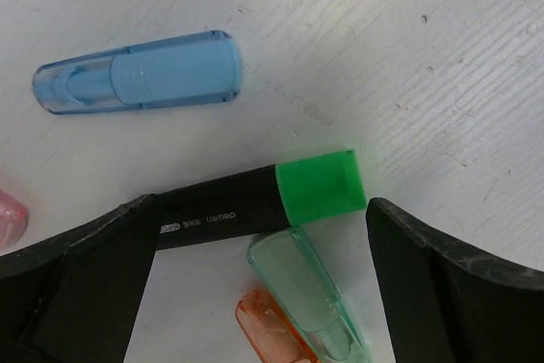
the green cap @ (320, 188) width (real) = 3.1 cm
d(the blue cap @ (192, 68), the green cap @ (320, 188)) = 6.6 cm
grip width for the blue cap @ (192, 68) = 2.4 cm
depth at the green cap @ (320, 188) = 14.6 cm
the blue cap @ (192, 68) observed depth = 14.0 cm
